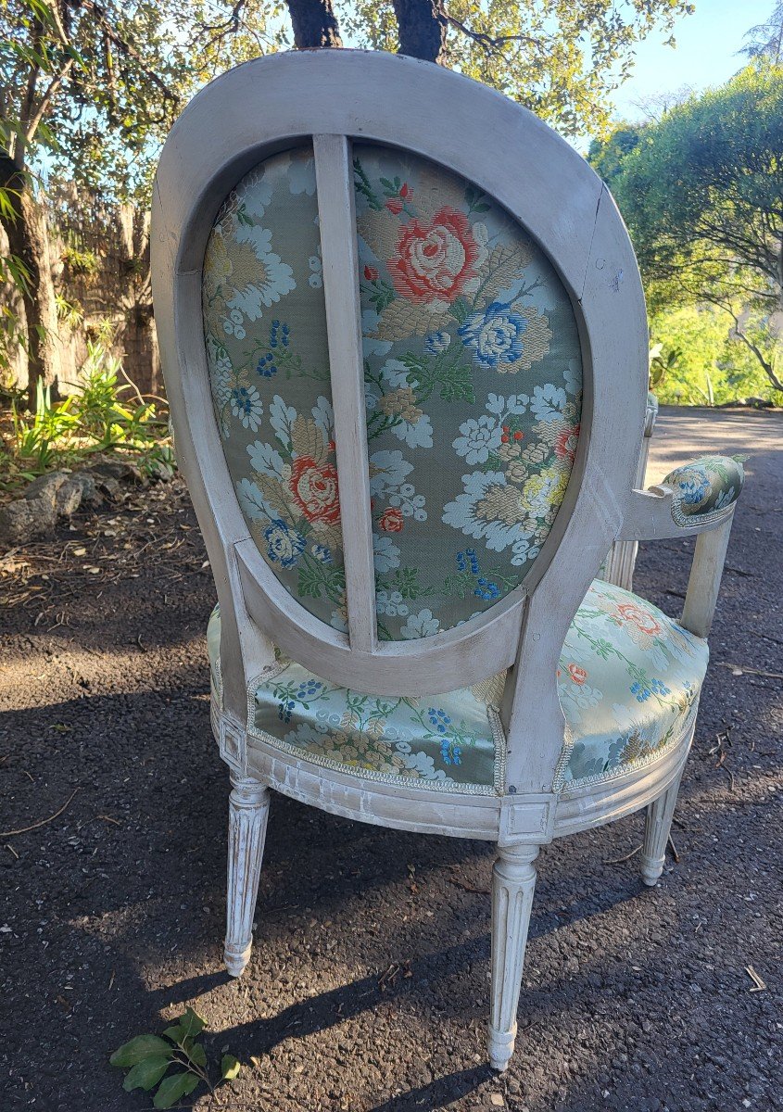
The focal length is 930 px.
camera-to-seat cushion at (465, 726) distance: 97.0 cm.
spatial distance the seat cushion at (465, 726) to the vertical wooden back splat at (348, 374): 39.0 cm.
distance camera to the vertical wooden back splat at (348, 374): 80.5 cm.
